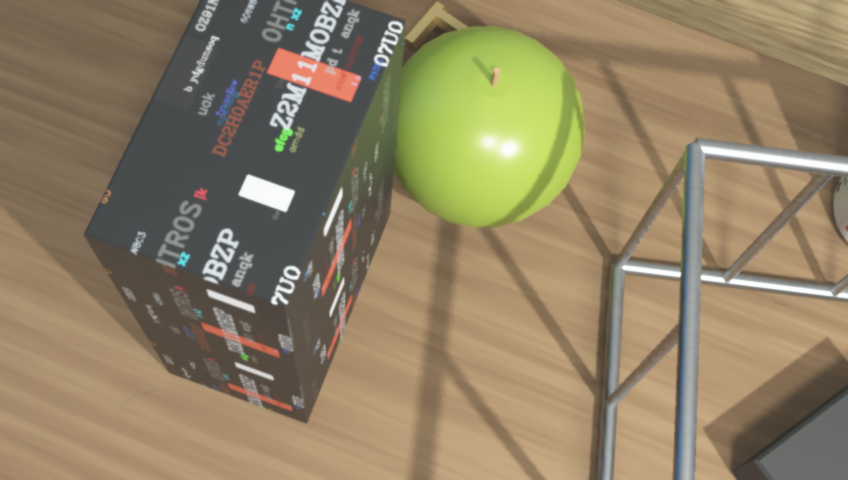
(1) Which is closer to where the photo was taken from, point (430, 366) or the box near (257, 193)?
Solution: the box near (257, 193)
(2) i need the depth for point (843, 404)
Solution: 0.450 m
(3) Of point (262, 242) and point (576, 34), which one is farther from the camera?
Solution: point (576, 34)
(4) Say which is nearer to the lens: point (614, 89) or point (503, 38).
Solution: point (503, 38)
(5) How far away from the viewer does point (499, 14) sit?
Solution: 0.537 m
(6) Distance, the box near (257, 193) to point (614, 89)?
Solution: 0.247 m
